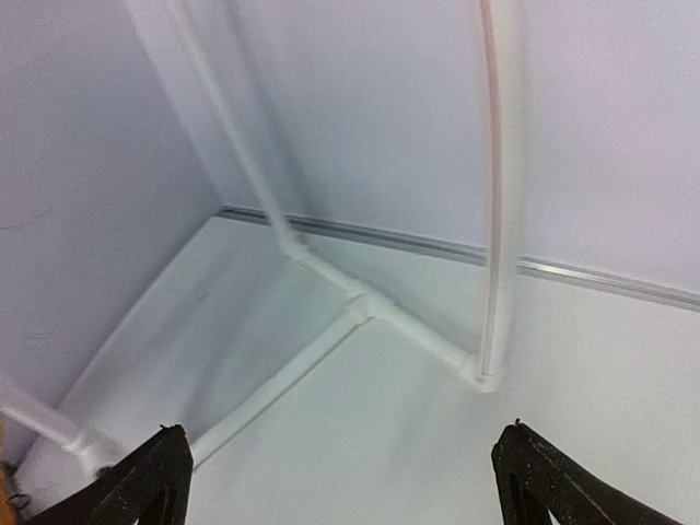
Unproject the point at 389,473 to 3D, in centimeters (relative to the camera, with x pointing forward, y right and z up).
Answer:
(36.3, 5.2, -22.7)

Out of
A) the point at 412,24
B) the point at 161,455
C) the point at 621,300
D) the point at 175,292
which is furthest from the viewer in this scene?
the point at 175,292

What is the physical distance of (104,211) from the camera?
1.927 feet

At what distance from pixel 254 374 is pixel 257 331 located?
0.071 meters

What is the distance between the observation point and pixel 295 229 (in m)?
0.695

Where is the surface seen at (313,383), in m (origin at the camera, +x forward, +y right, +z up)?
(0.463, -0.037, -0.153)

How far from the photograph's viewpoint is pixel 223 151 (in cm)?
69.7

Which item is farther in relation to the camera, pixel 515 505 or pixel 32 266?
pixel 32 266

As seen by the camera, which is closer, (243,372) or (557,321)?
(557,321)

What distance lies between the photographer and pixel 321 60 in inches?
17.99

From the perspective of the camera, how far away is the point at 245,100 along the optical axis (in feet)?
1.882

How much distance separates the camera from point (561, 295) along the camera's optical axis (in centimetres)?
45.0

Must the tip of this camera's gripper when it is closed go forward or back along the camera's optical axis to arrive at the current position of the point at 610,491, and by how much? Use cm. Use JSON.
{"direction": "back", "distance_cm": 3.9}

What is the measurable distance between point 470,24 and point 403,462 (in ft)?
1.573

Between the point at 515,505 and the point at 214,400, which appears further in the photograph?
the point at 214,400

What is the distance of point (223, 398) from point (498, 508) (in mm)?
370

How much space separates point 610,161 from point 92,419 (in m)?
0.836

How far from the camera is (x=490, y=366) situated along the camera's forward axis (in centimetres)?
39.2

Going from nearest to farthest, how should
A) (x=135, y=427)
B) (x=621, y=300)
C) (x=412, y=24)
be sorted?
(x=412, y=24) → (x=621, y=300) → (x=135, y=427)

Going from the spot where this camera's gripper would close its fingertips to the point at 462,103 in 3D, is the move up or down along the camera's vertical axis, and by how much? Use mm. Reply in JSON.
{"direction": "up", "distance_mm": 244}

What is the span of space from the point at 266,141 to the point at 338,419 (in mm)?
462

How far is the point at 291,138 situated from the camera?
58.8 centimetres

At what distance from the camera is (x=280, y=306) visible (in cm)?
56.7

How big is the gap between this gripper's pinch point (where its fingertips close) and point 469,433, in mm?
337

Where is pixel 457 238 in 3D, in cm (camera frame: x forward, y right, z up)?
(56.8, 18.0, 3.8)

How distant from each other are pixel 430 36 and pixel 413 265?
321 millimetres

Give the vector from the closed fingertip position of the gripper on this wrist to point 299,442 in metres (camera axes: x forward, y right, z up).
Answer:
(0.318, -0.053, -0.161)
